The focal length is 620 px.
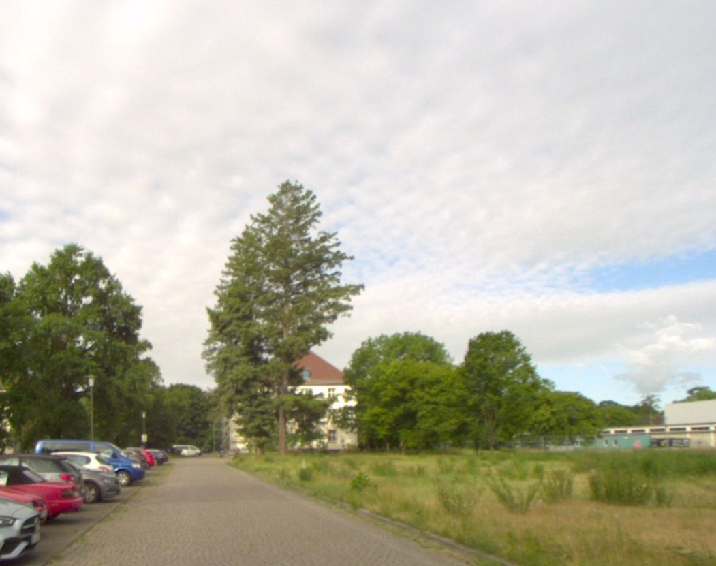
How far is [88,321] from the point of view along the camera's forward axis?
7503 cm

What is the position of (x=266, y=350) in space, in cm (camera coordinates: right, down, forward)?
(-1065, 725, 7253)

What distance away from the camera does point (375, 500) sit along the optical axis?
50.6 feet

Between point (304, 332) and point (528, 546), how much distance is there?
2301 inches

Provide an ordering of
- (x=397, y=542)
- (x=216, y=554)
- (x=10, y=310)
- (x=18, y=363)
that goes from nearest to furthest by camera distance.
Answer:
(x=216, y=554) → (x=397, y=542) → (x=10, y=310) → (x=18, y=363)

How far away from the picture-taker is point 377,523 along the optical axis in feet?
41.9

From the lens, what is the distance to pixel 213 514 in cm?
1314

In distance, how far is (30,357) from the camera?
56.9 meters

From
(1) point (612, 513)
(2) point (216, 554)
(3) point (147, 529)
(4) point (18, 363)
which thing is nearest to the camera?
(2) point (216, 554)

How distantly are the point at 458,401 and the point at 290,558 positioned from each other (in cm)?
5738

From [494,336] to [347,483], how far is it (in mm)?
44737

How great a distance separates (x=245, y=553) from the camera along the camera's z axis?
330 inches

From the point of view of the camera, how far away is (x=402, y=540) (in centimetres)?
1047

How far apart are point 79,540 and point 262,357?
59785mm

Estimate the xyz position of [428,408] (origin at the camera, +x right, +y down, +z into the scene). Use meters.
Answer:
(7.00, 12.99, 68.15)

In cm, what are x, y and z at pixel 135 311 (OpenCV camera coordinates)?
(-2681, 256, 7323)

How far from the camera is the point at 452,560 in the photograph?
349 inches

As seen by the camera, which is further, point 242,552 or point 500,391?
point 500,391

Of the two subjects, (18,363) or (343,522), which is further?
(18,363)

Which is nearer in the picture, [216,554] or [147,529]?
[216,554]

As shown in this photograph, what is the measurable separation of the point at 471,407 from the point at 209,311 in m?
28.7

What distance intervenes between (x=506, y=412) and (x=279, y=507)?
44.5 meters

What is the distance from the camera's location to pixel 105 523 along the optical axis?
486 inches
